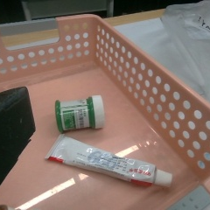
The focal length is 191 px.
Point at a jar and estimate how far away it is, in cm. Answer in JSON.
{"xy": [80, 114], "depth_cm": 21.8}
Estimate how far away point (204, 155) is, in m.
0.19
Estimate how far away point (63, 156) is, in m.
0.21
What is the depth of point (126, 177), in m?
0.19
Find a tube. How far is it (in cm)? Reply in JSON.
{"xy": [108, 160], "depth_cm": 19.9}
